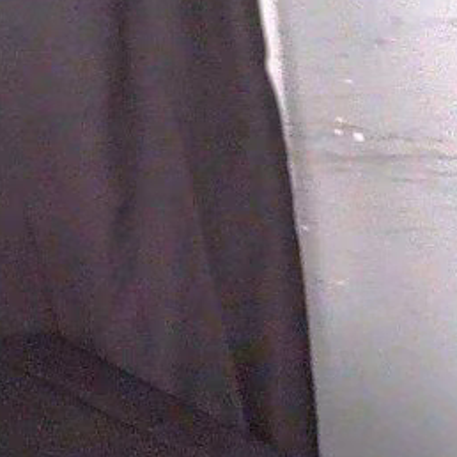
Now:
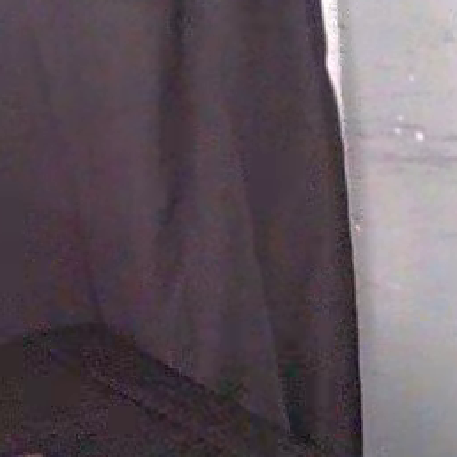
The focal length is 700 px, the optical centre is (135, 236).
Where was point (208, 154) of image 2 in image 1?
[156, 160]
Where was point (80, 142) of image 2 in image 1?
[29, 151]
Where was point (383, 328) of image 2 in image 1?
[333, 325]
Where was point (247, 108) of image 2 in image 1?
[192, 114]
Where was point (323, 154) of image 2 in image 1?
[267, 157]
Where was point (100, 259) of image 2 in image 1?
[53, 266]
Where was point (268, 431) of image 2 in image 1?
[214, 427]
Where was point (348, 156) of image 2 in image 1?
[292, 158]
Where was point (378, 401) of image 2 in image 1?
[331, 396]
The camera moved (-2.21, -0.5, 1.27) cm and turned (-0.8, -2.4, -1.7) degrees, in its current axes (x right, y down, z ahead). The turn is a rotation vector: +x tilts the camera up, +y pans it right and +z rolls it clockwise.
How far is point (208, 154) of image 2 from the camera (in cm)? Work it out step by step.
Match in image 1: (156, 160)
Lens distortion: small
With the camera's turn undone = (156, 160) rotated by (0.8, 2.4, 1.7) degrees = (188, 151)
Shift in x = 188 − 208 = -20 px
Pixels from centre = 188 − 135 = 53 px
Depth = (focal length × move right − pixels from centre × move ahead) ÷ shift = (700 × (-2.21) − 53 × 1.27) ÷ (-20) = (-1547 − 67.31) ÷ (-20) = -1614.31 ÷ (-20) = 80.7 cm
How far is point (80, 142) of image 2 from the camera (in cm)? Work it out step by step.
Match in image 1: (29, 151)
Lens distortion: small
With the camera's turn undone = (29, 151) rotated by (0.8, 2.4, 1.7) degrees = (61, 139)
Shift in x = 61 − 80 = -19 px
Pixels from centre = 61 − 135 = -74 px
Depth = (focal length × move right − pixels from centre × move ahead) ÷ shift = (700 × (-2.21) − (-74) × 1.27) ÷ (-19) = (-1547 − (-93.98)) ÷ (-19) = -1453.02 ÷ (-19) = 76.5 cm
